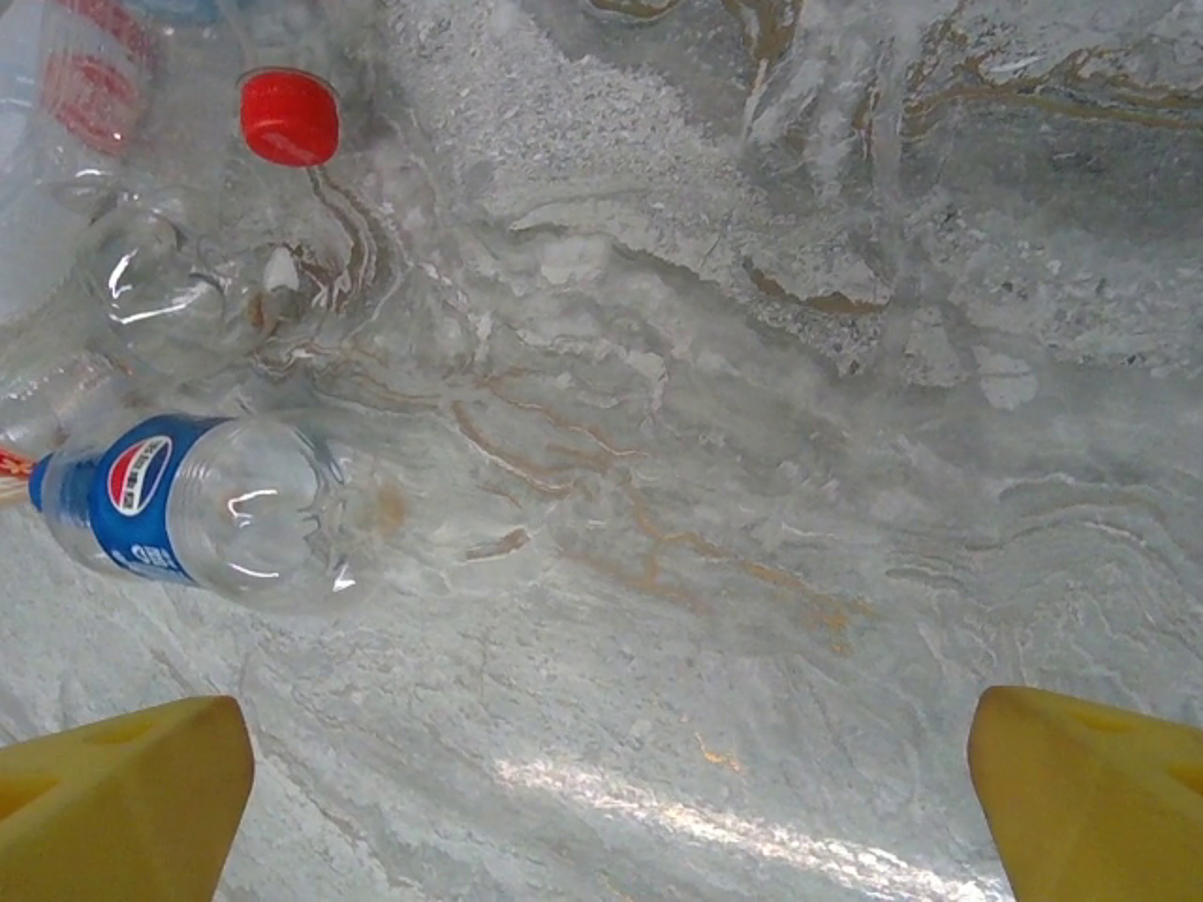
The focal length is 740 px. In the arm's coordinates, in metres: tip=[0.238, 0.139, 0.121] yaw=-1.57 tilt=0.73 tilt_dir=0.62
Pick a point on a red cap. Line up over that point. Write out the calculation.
Red cap: at (290, 108)
Spot straight below the gripper: (803, 638)
Error right in the picture: about -0.142 m
Error up in the picture: about 0.165 m
Picture right, in the arm's axes = (cos(yaw), sin(yaw)) = (cos(-1.57), sin(-1.57)) = (0.001, -1.000)
Picture up, in the arm's axes = (-sin(yaw), cos(yaw)) = (1.000, 0.001)
Move = error right * picture right + error up * picture up = -0.142 * (0.001, -1.000) + 0.165 * (1.000, 0.001) = (0.165, 0.142) m
Goal = tip + move = (0.238, 0.139) + (0.165, 0.142) = (0.403, 0.281) m
Length of the move = sqrt(0.165^2 + 0.142^2) = 0.218 m
Lined up already (within 0.02 m)? 0.218 >= 0.02, so no
